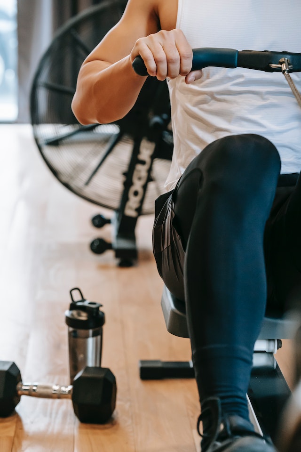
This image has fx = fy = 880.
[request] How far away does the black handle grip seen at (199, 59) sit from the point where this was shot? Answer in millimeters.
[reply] The camera is 1346 mm from the black handle grip seen at (199, 59).
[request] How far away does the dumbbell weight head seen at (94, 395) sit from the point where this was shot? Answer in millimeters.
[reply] The camera is 1728 mm from the dumbbell weight head seen at (94, 395).
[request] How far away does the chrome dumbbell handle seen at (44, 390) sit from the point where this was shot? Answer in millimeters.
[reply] The camera is 1748 mm from the chrome dumbbell handle seen at (44, 390).
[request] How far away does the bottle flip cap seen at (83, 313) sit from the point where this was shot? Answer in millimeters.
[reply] The camera is 1822 mm from the bottle flip cap seen at (83, 313).
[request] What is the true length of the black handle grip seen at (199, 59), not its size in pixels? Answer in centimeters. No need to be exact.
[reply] Somewhere around 16 cm.
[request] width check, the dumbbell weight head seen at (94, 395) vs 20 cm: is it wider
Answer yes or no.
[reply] No.
